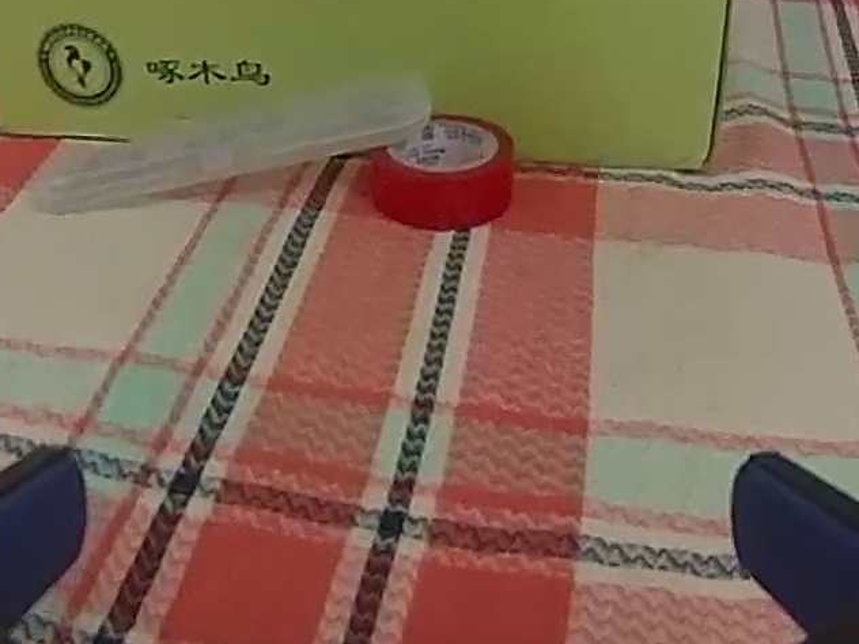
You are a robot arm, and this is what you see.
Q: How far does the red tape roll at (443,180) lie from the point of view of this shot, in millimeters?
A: Maybe 313 millimeters.
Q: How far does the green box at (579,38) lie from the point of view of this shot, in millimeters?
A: Maybe 322 millimeters.
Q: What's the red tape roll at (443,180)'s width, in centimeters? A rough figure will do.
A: About 5 centimeters.
